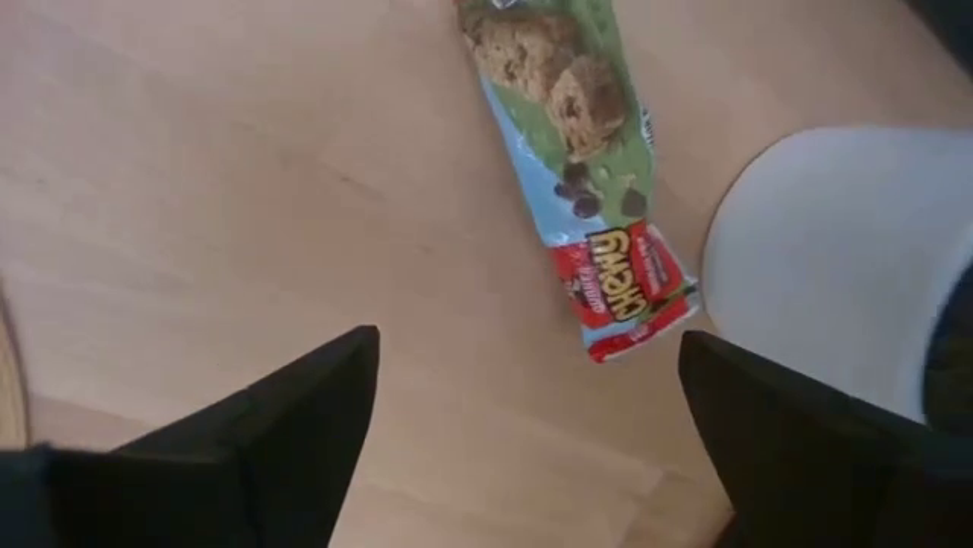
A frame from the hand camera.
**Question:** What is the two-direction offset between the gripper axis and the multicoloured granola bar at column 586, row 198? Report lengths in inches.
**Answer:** Right by 0.7 in and up by 1.0 in.

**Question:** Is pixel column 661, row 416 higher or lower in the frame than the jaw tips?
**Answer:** Lower.

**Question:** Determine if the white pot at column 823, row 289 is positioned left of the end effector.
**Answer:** No.

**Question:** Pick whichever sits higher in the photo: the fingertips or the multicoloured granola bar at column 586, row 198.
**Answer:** The multicoloured granola bar at column 586, row 198.

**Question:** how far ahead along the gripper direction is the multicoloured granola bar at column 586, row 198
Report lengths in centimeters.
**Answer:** 4.0 cm.

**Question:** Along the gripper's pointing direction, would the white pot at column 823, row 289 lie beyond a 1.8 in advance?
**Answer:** No.

